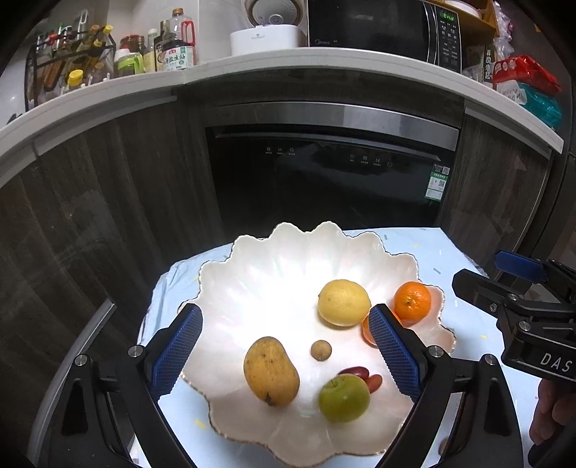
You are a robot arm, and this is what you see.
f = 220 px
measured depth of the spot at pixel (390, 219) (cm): 48
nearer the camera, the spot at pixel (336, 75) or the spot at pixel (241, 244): spot at pixel (241, 244)
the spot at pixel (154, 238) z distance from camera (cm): 45
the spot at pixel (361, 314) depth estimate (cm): 22
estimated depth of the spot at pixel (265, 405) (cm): 17
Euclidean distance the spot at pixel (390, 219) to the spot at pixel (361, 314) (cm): 34
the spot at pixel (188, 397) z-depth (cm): 18
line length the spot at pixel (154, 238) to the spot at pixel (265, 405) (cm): 44
